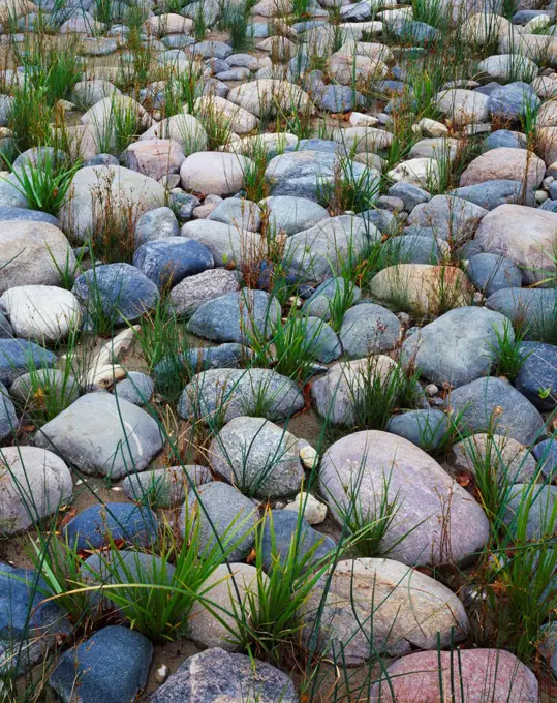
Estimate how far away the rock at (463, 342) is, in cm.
275.6
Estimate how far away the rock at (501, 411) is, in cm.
250.2
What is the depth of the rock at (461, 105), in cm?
464.5
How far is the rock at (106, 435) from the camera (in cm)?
232.6
